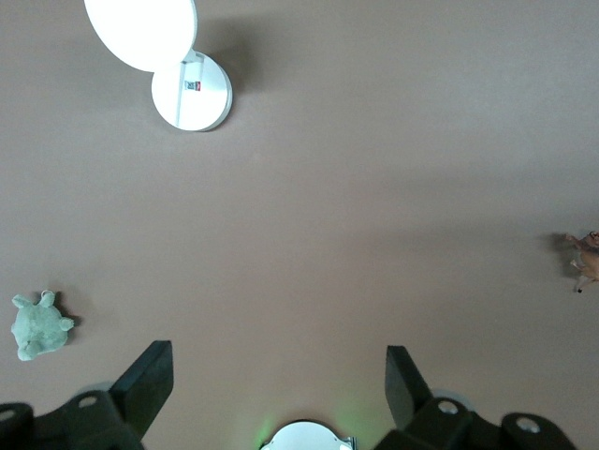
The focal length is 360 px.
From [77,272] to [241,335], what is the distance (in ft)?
1.057

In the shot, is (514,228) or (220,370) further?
(220,370)

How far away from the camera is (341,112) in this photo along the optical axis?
0.586 metres

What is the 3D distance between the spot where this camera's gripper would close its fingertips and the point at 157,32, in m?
0.379

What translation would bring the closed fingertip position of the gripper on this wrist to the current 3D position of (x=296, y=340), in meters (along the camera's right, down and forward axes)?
(-0.001, 0.147, 0.516)

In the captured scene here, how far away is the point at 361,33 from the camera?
0.559 meters

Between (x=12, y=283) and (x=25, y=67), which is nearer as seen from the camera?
(x=25, y=67)

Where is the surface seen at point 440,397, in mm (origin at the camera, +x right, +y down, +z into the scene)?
(42, 51, 109)

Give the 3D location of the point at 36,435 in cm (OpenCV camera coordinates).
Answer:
(-7.6, 5.9, 10.3)

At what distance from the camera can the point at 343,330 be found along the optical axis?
673mm

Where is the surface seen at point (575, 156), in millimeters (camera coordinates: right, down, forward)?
(448, -120, 591)

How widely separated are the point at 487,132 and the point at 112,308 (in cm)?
73.0

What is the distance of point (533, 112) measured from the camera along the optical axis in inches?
22.73

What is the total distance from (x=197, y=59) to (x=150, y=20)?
0.170 m

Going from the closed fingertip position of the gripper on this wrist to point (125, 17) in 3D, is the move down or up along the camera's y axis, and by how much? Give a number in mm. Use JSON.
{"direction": "up", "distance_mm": 284}

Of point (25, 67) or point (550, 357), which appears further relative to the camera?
point (550, 357)

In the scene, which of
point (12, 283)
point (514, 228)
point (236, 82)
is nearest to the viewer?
point (236, 82)

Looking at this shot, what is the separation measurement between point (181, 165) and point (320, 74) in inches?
10.79

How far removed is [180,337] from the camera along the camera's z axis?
0.686 metres

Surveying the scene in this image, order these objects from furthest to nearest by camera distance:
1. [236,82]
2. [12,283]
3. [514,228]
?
[12,283] > [514,228] > [236,82]

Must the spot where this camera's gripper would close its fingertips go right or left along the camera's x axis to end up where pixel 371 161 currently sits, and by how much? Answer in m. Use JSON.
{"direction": "right", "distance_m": 0.124}

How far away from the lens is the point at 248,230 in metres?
0.635

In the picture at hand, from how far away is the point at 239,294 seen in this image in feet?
2.174

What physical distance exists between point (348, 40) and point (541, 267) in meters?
0.508

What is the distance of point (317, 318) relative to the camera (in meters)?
0.669

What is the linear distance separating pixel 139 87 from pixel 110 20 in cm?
21.5

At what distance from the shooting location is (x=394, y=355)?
0.143 metres
